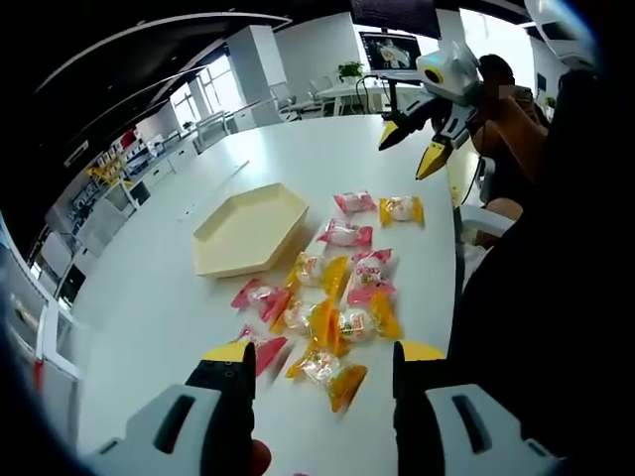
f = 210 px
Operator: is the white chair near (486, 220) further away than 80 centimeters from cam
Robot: No
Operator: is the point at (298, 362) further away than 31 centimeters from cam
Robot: No
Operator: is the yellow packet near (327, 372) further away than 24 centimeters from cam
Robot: No
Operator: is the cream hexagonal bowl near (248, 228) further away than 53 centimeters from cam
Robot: No
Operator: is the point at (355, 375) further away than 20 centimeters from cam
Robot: No
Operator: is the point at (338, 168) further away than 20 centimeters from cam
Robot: Yes
